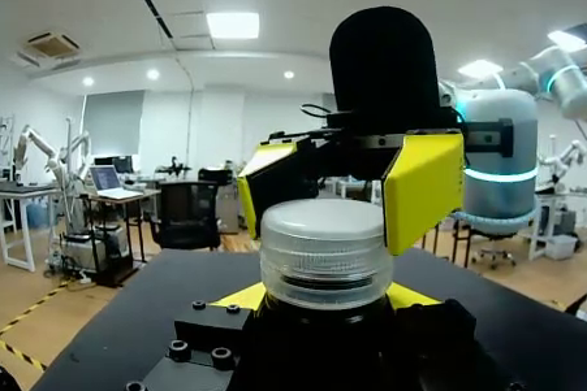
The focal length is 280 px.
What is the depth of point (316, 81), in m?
4.264
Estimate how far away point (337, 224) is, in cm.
8.5
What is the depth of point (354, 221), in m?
0.088
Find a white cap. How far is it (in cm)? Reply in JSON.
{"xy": [326, 259], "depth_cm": 7.9}
